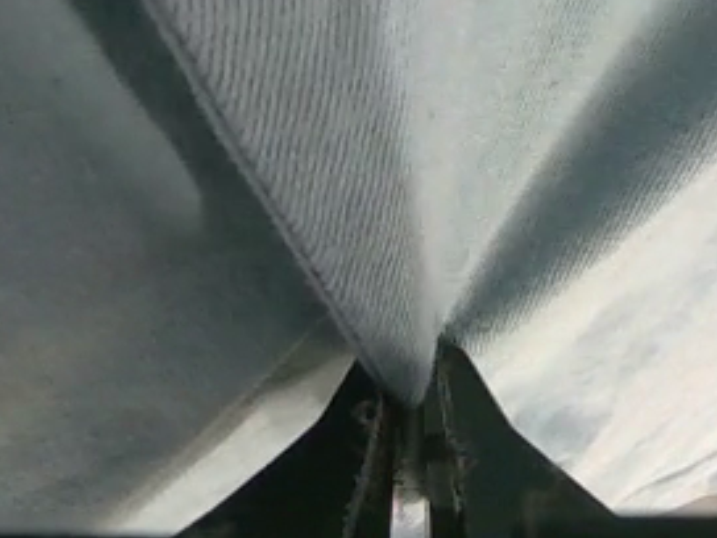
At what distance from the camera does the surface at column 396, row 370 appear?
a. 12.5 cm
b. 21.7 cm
a
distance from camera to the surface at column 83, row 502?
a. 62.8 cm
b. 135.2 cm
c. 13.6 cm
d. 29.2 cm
c
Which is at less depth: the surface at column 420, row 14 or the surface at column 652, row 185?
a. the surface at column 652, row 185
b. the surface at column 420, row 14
b
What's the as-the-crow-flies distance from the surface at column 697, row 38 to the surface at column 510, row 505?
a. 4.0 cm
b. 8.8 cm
b
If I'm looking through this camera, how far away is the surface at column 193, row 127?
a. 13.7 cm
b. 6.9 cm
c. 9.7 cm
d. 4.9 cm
c
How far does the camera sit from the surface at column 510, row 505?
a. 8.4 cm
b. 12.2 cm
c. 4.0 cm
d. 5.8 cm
a
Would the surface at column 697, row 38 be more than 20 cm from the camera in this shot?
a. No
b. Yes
a
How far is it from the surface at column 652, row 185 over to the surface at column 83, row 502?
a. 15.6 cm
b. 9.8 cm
b
